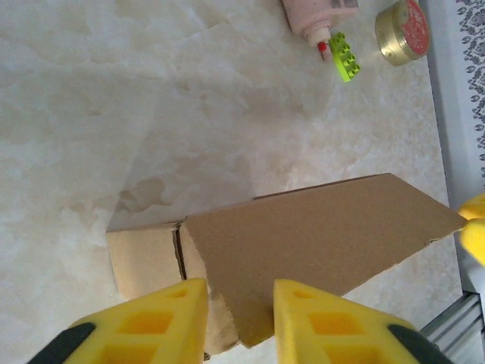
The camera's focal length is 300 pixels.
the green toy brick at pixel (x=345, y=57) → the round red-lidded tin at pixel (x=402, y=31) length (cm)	12.6
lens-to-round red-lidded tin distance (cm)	45.7
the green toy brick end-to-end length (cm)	6.3
